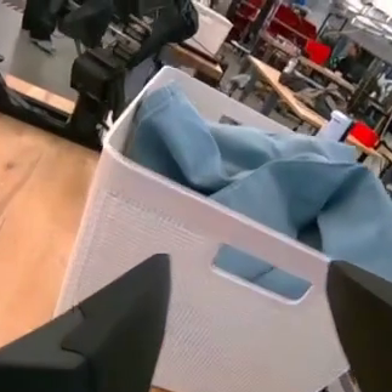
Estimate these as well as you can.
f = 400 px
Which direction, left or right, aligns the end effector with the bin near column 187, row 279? left
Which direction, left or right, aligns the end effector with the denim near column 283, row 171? right
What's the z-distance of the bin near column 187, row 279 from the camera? 0.320m
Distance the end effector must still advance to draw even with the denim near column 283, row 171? 0.310m
